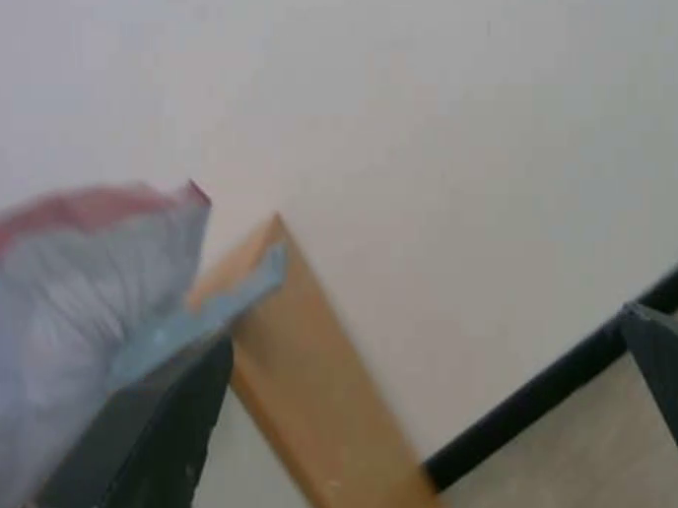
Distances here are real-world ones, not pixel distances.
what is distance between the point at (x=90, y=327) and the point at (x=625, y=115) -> 0.732 m
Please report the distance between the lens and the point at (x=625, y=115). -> 0.699 m
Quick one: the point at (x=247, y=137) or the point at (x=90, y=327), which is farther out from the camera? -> the point at (x=247, y=137)
